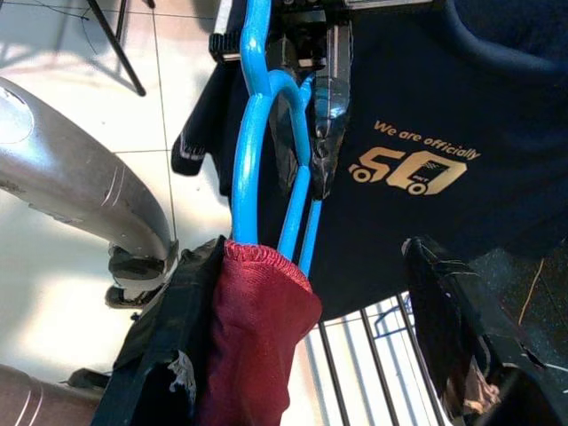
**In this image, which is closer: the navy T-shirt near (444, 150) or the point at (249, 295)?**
the point at (249, 295)

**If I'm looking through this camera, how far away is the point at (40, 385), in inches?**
14.5 inches

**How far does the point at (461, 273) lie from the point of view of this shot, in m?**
0.081 meters

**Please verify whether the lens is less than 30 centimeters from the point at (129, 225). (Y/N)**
N

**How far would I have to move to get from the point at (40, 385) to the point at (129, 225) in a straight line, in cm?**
18.5 centimeters

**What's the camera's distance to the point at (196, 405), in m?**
0.071 meters

